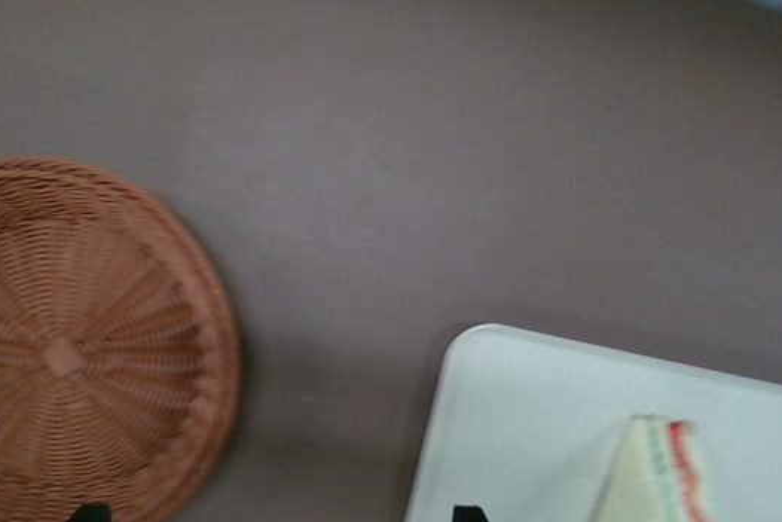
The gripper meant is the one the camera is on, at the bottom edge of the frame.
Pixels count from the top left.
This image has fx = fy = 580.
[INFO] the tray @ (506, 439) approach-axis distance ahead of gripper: 29.2 cm
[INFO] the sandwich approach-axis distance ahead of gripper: 27.0 cm
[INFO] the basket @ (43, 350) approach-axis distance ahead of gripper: 29.3 cm
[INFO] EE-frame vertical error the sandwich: down: 14.1 cm
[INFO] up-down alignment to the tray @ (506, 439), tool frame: down: 8.8 cm
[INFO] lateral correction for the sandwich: right: 27.1 cm
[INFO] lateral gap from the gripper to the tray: right: 15.7 cm
